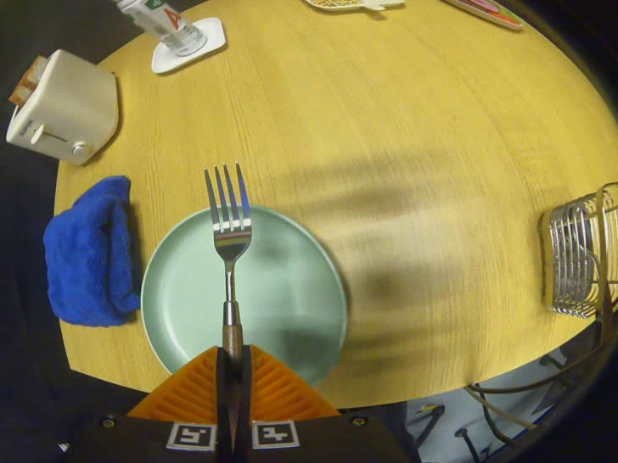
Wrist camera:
**Question:** How far into the scene is point (131, 340), counting from the camera? Round it.
**Answer:** 26 centimeters.

**Question:** Need the farther of point (208, 136) and point (406, 284) from the camera.
**Answer:** Point (208, 136).

**Question:** Can you tell if point (328, 64) is closer to the camera than the plate at (280, 291)? Write 1 for yes and 0 for no.
**Answer:** 0

